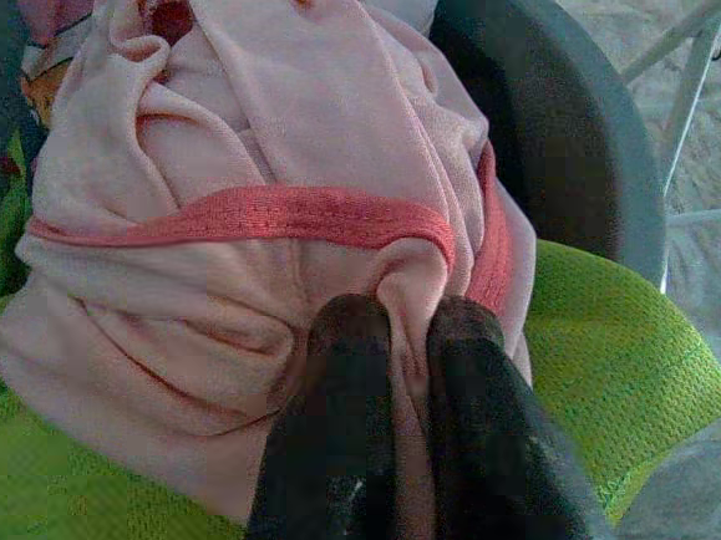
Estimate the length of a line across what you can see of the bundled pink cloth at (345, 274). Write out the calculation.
Real span ≈ 12.0 cm
Edge pixels: (35, 179), (521, 329)
Span in pixels = √((521 - 35)² + (329 - 179)²) = 509 px
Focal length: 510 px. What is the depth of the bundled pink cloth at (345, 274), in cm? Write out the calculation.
Distance from the camera = focal length × real span / span in pixels = 510 × 12.0 / 509 = 12.0 cm
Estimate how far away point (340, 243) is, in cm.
9.9
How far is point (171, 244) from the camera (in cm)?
10.0
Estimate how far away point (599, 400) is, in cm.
9.9
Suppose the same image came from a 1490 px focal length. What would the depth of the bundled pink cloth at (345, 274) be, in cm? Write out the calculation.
Distance from the camera = focal length × real span / span in pixels = 1490 × 12.0 / 509 = 35.1 cm
